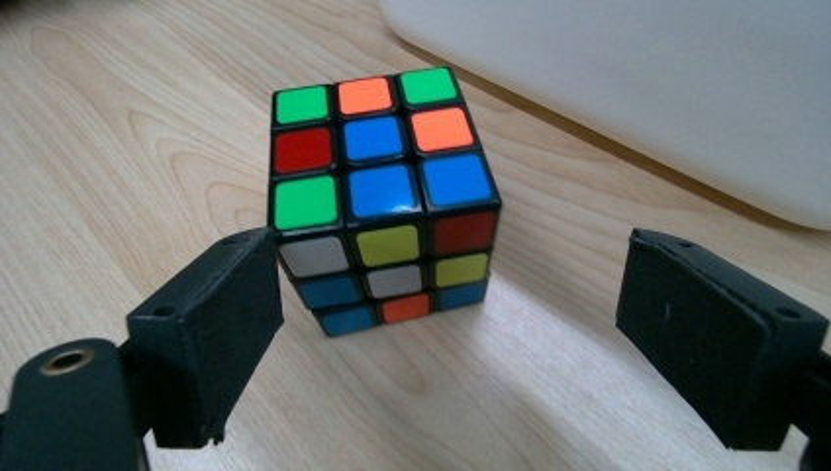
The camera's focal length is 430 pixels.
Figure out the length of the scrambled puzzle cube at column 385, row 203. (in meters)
0.075 m
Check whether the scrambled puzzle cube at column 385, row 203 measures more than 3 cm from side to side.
Yes
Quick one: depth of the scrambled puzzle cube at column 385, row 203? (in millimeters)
101 mm
